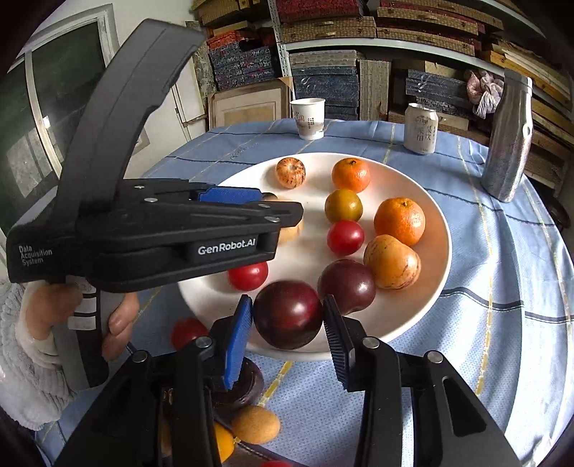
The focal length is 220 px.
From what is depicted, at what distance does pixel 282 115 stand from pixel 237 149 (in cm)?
89.7

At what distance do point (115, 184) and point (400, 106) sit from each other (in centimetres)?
139.4

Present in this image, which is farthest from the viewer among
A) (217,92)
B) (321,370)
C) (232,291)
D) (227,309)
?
(217,92)

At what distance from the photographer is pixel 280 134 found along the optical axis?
0.476m

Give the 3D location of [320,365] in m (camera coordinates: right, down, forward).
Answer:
(0.022, 0.084, 0.136)

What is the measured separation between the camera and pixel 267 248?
102 mm

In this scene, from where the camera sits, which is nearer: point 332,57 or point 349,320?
point 349,320

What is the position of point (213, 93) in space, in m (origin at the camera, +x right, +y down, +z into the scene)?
(-0.555, -1.115, 1.284)

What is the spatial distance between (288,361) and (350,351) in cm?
8.4

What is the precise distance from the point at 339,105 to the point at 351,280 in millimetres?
1286

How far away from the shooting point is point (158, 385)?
0.192 ft

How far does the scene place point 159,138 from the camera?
3.736 ft

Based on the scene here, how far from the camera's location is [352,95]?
3.279 ft

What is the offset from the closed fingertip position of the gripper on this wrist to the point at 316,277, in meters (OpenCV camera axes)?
(0.022, -0.010, 0.050)

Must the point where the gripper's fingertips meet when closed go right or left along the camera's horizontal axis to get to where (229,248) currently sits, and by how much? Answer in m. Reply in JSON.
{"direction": "left", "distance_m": 0.025}

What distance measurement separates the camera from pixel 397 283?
136mm

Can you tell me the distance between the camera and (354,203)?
0.192 meters

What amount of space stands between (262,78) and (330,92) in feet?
1.576

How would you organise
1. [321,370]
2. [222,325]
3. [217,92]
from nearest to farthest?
1. [222,325]
2. [321,370]
3. [217,92]

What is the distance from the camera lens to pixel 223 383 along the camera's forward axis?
0.206 ft

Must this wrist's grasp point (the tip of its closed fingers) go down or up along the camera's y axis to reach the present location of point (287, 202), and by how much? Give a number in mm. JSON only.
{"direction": "up", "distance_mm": 66}

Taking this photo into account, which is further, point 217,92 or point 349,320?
point 217,92

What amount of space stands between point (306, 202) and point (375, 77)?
45.32 inches

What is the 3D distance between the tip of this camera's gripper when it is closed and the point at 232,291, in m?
0.067

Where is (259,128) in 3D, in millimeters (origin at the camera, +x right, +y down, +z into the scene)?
(-77, -314, 535)

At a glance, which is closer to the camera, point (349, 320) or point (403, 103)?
point (349, 320)

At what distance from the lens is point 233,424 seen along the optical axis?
99mm
